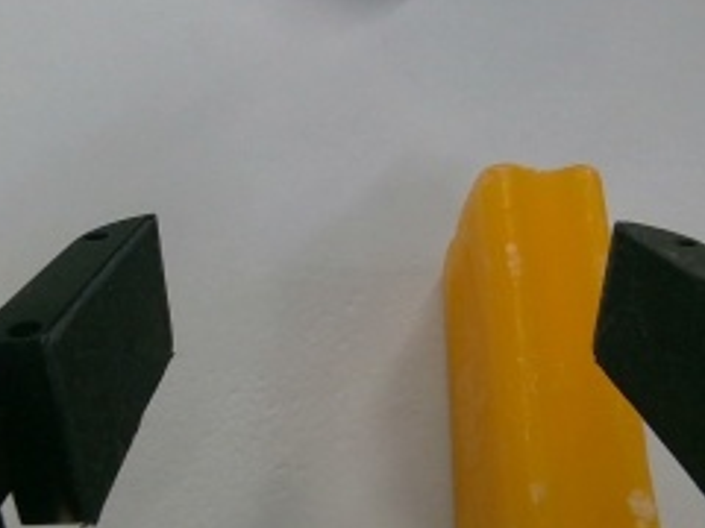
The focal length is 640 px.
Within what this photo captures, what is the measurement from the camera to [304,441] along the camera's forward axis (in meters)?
0.189

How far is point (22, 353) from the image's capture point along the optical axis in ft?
0.226

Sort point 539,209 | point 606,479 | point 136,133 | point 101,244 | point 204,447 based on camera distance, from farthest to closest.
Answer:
point 136,133
point 204,447
point 539,209
point 606,479
point 101,244

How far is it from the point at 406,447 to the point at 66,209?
0.454 ft

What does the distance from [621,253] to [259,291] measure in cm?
13.0

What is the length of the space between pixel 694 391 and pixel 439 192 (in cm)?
14.9

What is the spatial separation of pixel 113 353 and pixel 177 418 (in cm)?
11.2

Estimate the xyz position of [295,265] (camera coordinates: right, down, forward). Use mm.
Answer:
(-19, 1, 212)

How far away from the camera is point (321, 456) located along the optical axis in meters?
0.187

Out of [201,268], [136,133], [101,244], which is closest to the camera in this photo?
[101,244]

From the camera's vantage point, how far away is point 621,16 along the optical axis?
0.262 m

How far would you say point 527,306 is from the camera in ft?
0.460

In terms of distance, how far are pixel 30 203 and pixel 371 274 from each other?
0.119 metres

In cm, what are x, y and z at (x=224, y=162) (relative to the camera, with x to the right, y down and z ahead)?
(-4.6, -3.6, 22.6)

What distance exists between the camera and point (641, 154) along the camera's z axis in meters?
0.238

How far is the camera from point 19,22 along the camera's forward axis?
0.810 ft

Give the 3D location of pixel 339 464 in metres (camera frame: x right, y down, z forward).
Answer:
(-0.004, 0.059, 0.186)

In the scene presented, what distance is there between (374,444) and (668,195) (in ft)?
0.459

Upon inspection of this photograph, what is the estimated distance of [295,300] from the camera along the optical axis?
0.207 meters

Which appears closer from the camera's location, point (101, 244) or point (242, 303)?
point (101, 244)

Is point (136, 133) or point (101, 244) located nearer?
point (101, 244)

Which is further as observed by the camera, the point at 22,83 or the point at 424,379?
the point at 22,83

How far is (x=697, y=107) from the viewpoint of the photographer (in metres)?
0.248
